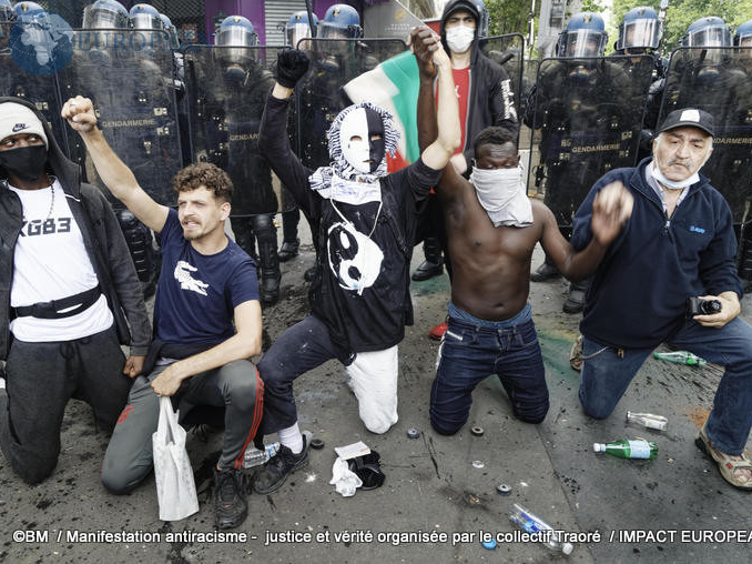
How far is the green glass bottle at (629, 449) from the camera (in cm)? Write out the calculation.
Edges: (593, 449), (658, 449)
True span ≈ 34.8 cm
Span in the image = 658 - 593 = 65 px
Focal length ≈ 500 px
Distance = focal length * true span / span in the image = 500 * 34.8 / 65 = 267.7 cm
